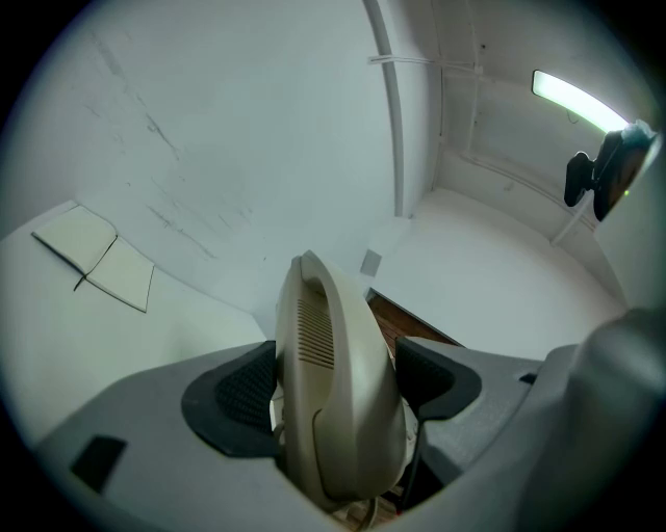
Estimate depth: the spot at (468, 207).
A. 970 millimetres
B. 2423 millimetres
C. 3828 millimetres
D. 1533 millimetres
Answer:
D. 1533 millimetres
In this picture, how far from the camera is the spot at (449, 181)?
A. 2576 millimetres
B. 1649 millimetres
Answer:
B. 1649 millimetres
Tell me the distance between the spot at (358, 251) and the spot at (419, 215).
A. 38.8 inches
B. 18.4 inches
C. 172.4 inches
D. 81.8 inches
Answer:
A. 38.8 inches
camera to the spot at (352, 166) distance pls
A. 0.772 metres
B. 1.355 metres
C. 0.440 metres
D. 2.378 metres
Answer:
A. 0.772 metres
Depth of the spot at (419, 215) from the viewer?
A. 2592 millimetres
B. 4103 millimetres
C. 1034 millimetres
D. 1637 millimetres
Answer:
D. 1637 millimetres
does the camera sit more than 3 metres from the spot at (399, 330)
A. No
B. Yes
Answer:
A. No
